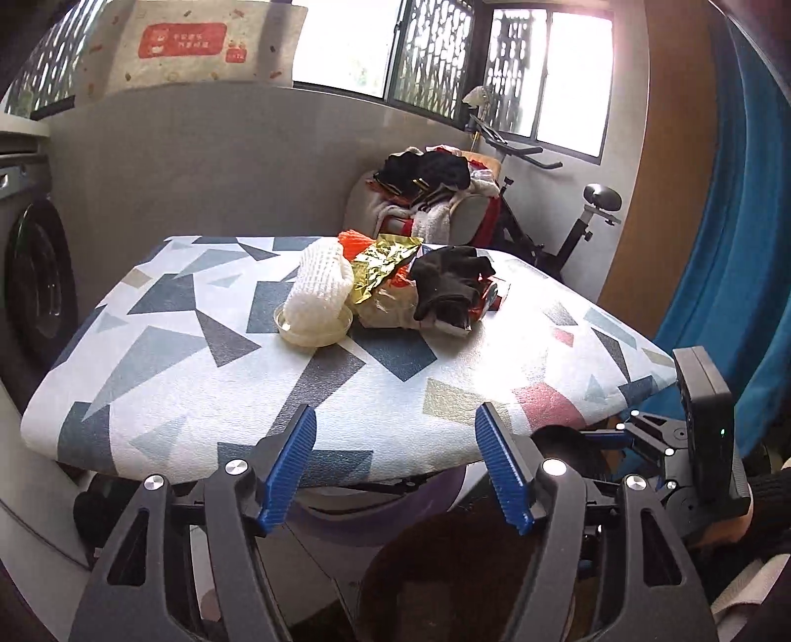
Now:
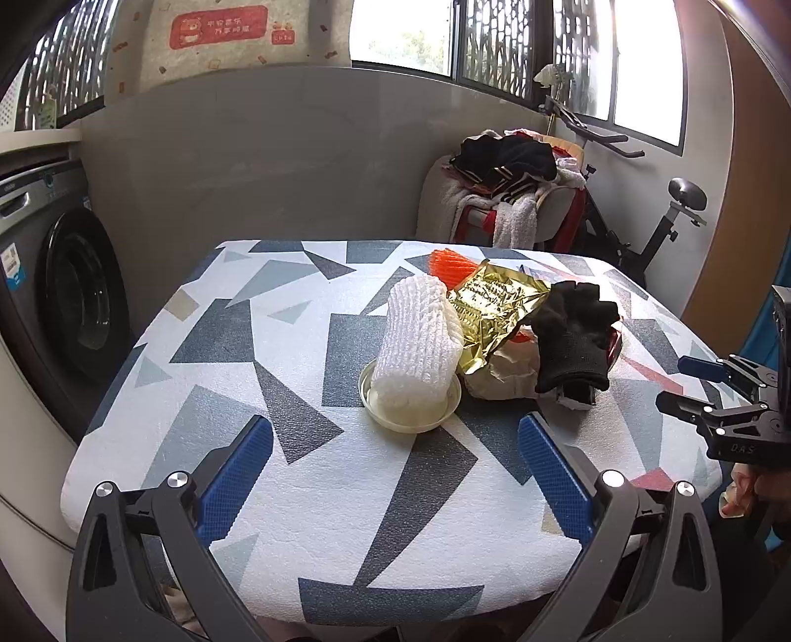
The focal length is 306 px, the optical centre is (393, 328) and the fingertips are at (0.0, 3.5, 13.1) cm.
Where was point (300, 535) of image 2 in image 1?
[221, 412]
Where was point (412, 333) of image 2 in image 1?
[313, 271]
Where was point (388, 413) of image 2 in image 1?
[294, 328]
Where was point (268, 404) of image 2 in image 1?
[204, 333]
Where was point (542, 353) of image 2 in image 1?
[420, 293]
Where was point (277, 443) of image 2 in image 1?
[209, 355]
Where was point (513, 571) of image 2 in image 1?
[398, 441]
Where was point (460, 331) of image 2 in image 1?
[352, 276]
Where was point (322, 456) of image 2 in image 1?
[243, 362]
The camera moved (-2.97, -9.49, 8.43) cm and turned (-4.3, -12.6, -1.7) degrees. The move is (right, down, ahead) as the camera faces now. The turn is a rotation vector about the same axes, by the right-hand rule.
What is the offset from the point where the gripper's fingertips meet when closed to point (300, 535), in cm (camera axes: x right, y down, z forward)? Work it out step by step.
Same point in image 1: (221, 412)
Lens distortion: too large to triangulate
Depth ≈ 16.9 cm
Right of the camera ≈ -6.5 cm
Down from the camera ≈ 14.4 cm
From the fingertips = (right, down, depth) - fingertips = (-6.5, 14.4, 16.9) - (0.0, 3.5, 13.1) = (-6.5, 10.9, 3.8) cm
Is that point where the fingertips would close? no
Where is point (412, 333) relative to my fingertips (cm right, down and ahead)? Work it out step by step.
Same point in image 1: (313, 271)
Lens distortion: small
Without the rotation = (313, 271) rotated by (4.3, 12.6, 1.7) degrees = (383, 248)
Disparity in y = 248 - 333 = -85 px
Pixels from centre = 248 - 328 = -80 px
Depth = (focal length × move down - pixels from centre × move ahead) / disparity = (306 × (-9.49) - (-80) × 8.43) / (-85) = (-2903.94 - (-674.4)) / (-85) = -2229.54 / (-85) = 26.2 cm
Right of the camera = (x - centre x) × depth / focal length = (412 - 393) × 26.2 / 306 = 1.6 cm
Down from the camera = (y - centre y) × depth / focal length = (333 - 328) × 26.2 / 306 = 0.4 cm
From the fingertips = (right, down, depth) - fingertips = (1.6, 0.4, 26.2) - (0.0, 3.5, 13.1) = (1.6, -3.1, 13.1) cm
Is that point where the fingertips would close? no
